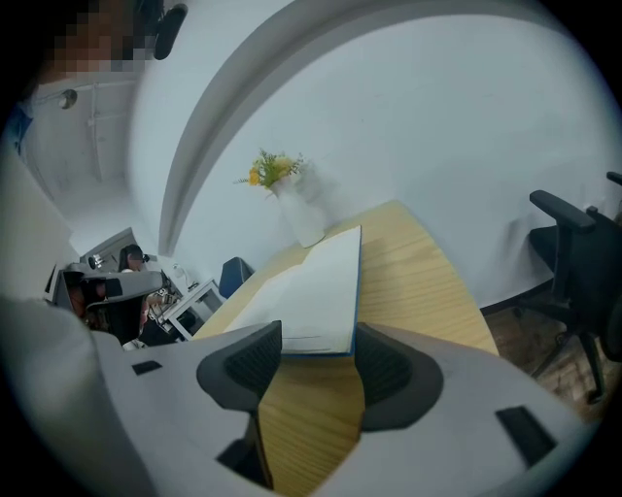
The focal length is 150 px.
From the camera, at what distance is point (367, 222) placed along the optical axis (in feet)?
1.272

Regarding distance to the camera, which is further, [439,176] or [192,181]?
[192,181]

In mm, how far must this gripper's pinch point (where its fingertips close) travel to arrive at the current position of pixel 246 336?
44

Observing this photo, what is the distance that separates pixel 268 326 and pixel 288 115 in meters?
0.653

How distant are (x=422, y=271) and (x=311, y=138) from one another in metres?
0.536

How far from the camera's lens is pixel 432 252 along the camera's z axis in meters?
0.160

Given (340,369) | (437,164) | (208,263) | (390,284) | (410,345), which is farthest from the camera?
(208,263)

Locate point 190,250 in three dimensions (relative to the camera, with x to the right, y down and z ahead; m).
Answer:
(-1.257, 0.023, 1.259)

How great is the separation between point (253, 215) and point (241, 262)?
37.5cm

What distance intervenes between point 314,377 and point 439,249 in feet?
0.691

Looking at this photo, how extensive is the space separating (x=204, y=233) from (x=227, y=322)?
0.989m

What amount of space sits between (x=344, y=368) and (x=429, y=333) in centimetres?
8.0

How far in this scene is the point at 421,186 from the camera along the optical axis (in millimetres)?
395

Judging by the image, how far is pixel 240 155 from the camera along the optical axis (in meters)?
0.579

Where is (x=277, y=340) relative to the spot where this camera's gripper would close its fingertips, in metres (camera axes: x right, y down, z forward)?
(-0.020, 0.016, -0.008)

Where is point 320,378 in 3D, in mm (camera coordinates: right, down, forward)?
(7, 123, 112)

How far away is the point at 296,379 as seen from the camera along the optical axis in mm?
123

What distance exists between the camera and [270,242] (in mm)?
758

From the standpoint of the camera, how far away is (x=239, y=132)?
52.2 cm

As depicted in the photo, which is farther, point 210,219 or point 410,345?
point 210,219

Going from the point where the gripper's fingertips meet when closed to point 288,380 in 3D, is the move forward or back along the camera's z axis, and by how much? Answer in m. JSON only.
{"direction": "forward", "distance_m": 0.019}

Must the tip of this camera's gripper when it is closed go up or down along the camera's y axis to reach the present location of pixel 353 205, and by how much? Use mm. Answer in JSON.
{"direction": "up", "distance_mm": 213}

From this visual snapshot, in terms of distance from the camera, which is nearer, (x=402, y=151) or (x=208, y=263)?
(x=402, y=151)

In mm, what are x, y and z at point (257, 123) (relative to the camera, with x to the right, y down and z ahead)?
(-233, -526, 481)

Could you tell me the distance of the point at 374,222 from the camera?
361 millimetres

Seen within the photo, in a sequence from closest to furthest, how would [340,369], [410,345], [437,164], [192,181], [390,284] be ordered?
[410,345] → [340,369] → [390,284] → [437,164] → [192,181]

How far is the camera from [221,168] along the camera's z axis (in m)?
0.651
